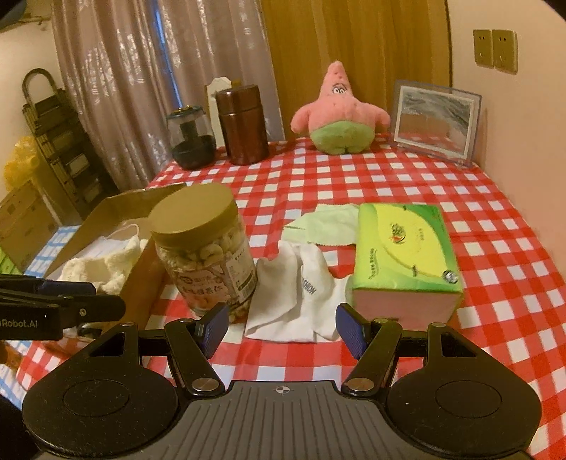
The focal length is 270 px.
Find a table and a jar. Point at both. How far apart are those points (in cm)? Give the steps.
Table: at (495, 247), depth ≈ 29.9 cm
Jar: at (203, 247), depth ≈ 23.4 cm
Offset across the image ≈ 38.8 cm
Depth offset = 29.9 - 23.4 = 6.5 cm
Straight-line distance = √(offset across the image² + depth offset²) = √(38.8² + 6.5²) = 39.3 cm
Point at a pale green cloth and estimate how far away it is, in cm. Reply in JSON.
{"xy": [318, 226], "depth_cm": 39.9}
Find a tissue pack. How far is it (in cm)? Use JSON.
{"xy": [403, 254], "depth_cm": 21.5}
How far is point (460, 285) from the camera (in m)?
0.181
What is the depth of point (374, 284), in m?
0.201
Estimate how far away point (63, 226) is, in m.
1.247
